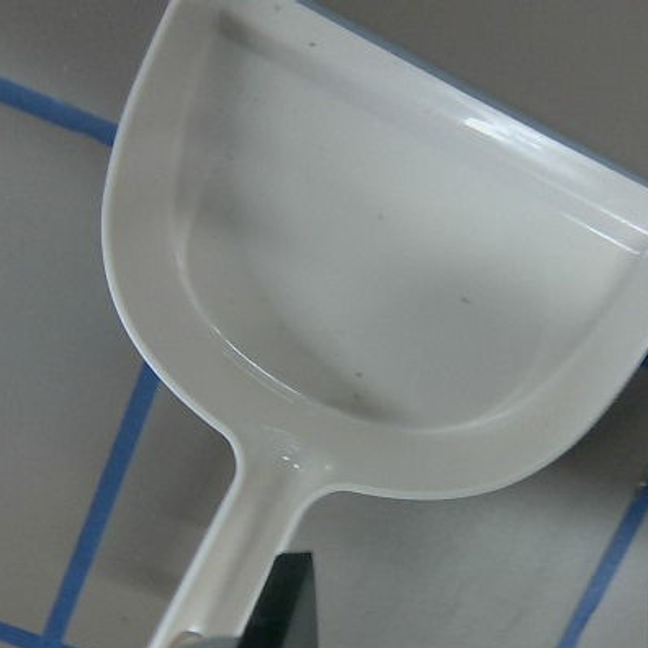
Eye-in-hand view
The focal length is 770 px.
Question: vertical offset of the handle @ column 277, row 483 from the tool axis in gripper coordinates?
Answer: Move 33mm down.

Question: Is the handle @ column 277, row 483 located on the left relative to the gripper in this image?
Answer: yep

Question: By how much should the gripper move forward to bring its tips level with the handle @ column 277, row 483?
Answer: Looks like 154mm.

